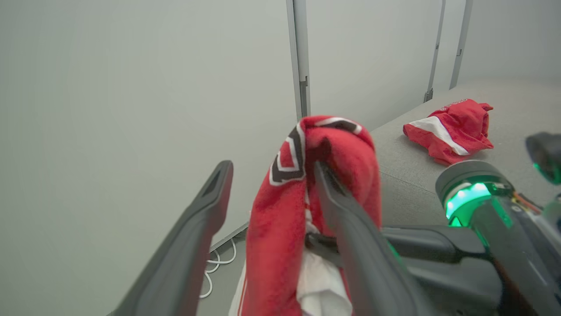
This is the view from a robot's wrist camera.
**Camera-to-surface at x=60, y=102 range (millimeters)?**
Looking through the camera, the surface at x=60, y=102 is about 369 mm away.

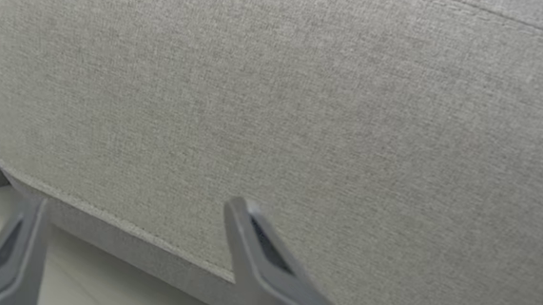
**Camera-to-surface at x=58, y=179 range (millimeters)?**
Looking through the camera, the surface at x=58, y=179 is about 344 mm away.

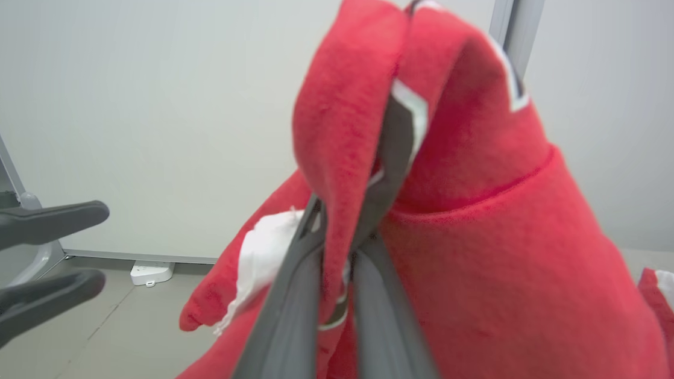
**Camera-to-surface at x=37, y=365 range (millimeters)?**
Looking through the camera, the surface at x=37, y=365 is about 555 mm away.

